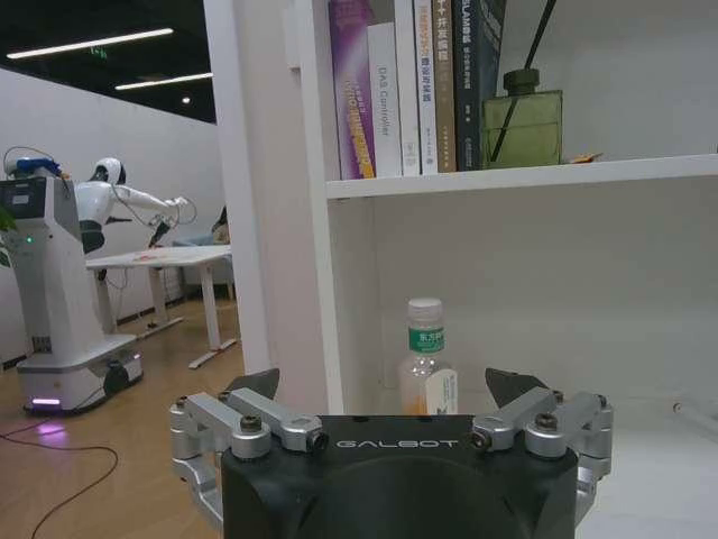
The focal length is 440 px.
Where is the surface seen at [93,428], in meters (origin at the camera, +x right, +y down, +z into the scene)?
(-1.386, 0.795, 2.275)

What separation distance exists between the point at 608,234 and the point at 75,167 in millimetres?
4379

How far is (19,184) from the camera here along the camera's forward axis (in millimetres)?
2275

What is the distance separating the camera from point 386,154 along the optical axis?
0.512m

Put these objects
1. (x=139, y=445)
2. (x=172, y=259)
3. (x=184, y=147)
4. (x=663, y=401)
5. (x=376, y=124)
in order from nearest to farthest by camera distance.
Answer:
1. (x=376, y=124)
2. (x=663, y=401)
3. (x=139, y=445)
4. (x=172, y=259)
5. (x=184, y=147)

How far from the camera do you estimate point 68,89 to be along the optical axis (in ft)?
12.453

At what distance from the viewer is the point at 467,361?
722 millimetres

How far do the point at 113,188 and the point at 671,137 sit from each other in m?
2.926

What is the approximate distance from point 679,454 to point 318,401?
544mm

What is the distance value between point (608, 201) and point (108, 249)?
14.123 feet

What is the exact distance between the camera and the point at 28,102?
11.520 feet

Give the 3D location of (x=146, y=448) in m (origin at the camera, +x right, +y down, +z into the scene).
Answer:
(-0.998, 0.808, 2.045)

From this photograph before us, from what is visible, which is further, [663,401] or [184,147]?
[184,147]

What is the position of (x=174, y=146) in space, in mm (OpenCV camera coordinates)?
(-2125, -1478, 5021)

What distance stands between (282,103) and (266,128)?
4.8cm

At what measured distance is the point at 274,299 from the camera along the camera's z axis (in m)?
0.794

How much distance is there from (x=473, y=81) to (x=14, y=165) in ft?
8.732

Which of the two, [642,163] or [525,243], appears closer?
[642,163]

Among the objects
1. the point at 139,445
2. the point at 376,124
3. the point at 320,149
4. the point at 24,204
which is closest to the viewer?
the point at 320,149

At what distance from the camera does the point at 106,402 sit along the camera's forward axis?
8.428 ft

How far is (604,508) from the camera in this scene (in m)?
0.442

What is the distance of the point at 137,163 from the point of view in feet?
14.752

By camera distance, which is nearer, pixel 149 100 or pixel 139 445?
pixel 139 445
